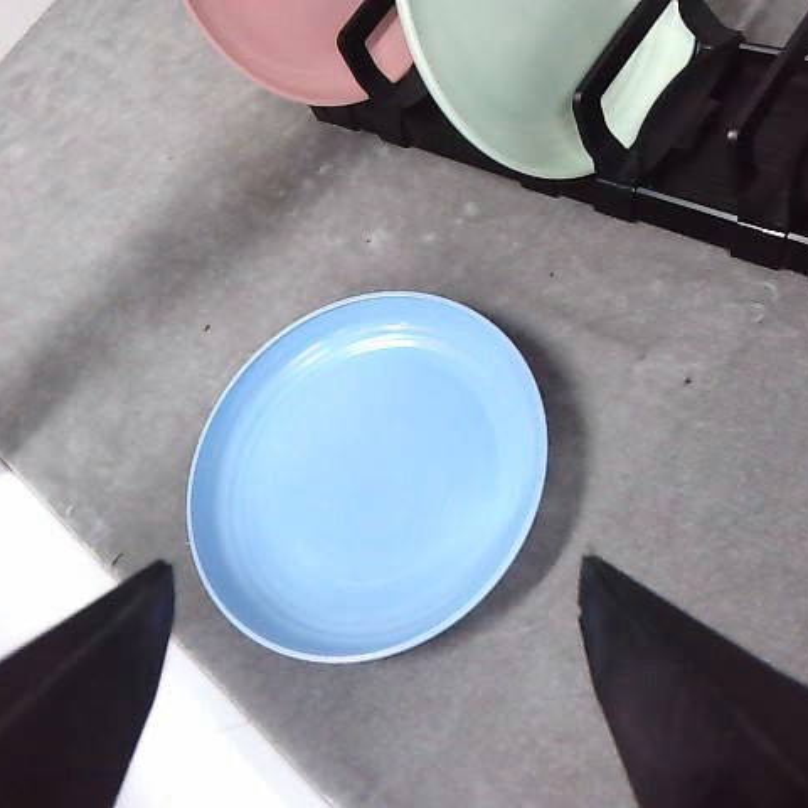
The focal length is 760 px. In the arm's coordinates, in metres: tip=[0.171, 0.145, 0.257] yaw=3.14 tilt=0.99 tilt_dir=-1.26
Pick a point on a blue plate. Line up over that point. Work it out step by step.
Blue plate: pixel (371, 470)
Where the gripper would land: (620, 758)
Offset right in the image ≈ -0.101 m
Offset up in the image ≈ 0.139 m
Image right, in the arm's axes = (cos(yaw), sin(yaw)) = (cos(3.14), sin(3.14)) = (-1.000, 0.002)
Image up, in the arm's axes = (-sin(yaw), cos(yaw)) = (-0.002, -1.000)
Move = offset right × image right + offset up × image up = -0.101 × (-1.000, 0.002) + 0.139 × (-0.002, -1.000) = (0.101, -0.139) m
New position = tip + move = (0.171, 0.145) + (0.101, -0.139) = (0.272, 0.006) m
Distance to move = √(0.101² + (-0.139)²) = 0.172 m
Lined up before the move (within 0.02 m)? 0.172 ≥ 0.02, so no
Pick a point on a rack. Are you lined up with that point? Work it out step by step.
Rack: pixel (763, 167)
Where the gripper would land: (620, 758)
Offset right in the image ≈ 0.112 m
Offset up in the image ≈ 0.245 m
Image right, in the arm's axes = (cos(yaw), sin(yaw)) = (cos(3.14), sin(3.14)) = (-1.000, 0.002)
Image up, in the arm's axes = (-sin(yaw), cos(yaw)) = (-0.002, -1.000)
Move = offset right × image right + offset up × image up = 0.112 × (-1.000, 0.002) + 0.245 × (-0.002, -1.000) = (-0.112, -0.245) m
New position = tip + move = (0.171, 0.145) + (-0.112, -0.245) = (0.059, -0.100) m
Distance to move = √((-0.112)² + (-0.245)²) = 0.269 m
Lined up (within 0.02 m)? 0.269 ≥ 0.02, so no
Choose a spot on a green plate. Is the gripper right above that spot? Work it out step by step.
Green plate: pixel (529, 78)
Where the gripper would land: (620, 758)
Offset right in the image ≈ 0.017 m (measured in the arm's xy plane; from this camera angle, the point appears left of the landing spot)
Offset up in the image ≈ 0.311 m
Image right, in the arm's axes = (cos(yaw), sin(yaw)) = (cos(3.14), sin(3.14)) = (-1.000, 0.002)
Image up, in the arm's axes = (-sin(yaw), cos(yaw)) = (-0.002, -1.000)
Move = offset right × image right + offset up × image up = 0.017 × (-1.000, 0.002) + 0.311 × (-0.002, -1.000) = (-0.018, -0.311) m
New position = tip + move = (0.171, 0.145) + (-0.018, -0.311) = (0.153, -0.166) m
Distance to move = √((-0.018)² + (-0.311)²) = 0.312 m
Lined up (within 0.02 m)? 0.312 ≥ 0.02, so no
